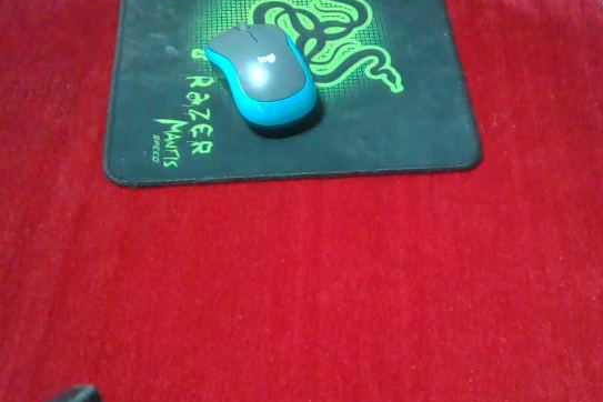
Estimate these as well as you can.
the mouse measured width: 5.3 cm
